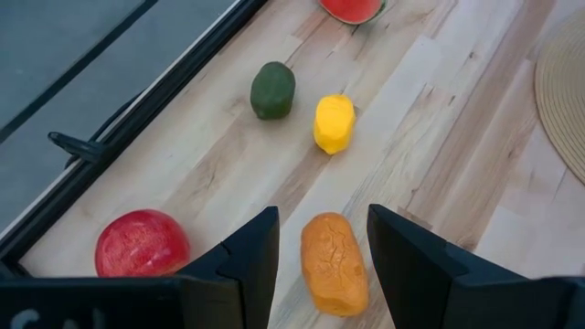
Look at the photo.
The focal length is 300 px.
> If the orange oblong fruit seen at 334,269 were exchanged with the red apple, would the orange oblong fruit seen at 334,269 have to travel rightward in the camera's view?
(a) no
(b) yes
a
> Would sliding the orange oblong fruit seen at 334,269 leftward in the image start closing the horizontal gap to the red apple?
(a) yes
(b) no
a
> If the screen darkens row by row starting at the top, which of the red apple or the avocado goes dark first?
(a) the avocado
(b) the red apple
a
